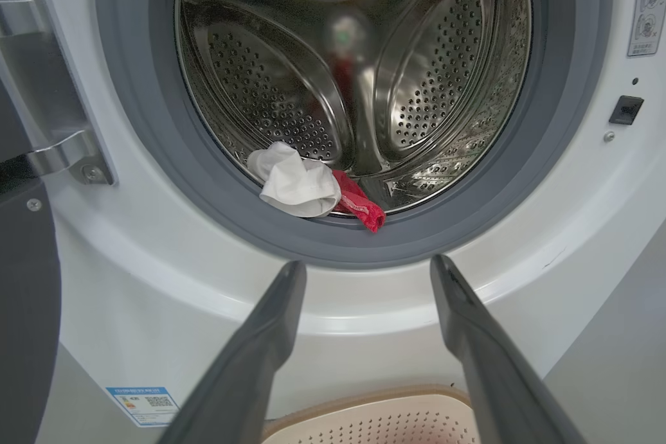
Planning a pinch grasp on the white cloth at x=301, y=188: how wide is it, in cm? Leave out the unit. 5.1
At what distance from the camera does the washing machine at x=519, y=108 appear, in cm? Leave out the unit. 26.0
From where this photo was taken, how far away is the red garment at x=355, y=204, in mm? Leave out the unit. 316
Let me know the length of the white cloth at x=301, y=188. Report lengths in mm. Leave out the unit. 96
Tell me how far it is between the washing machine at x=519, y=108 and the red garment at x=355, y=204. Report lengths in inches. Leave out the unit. 6.7
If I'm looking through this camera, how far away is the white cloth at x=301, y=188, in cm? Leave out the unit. 29.7
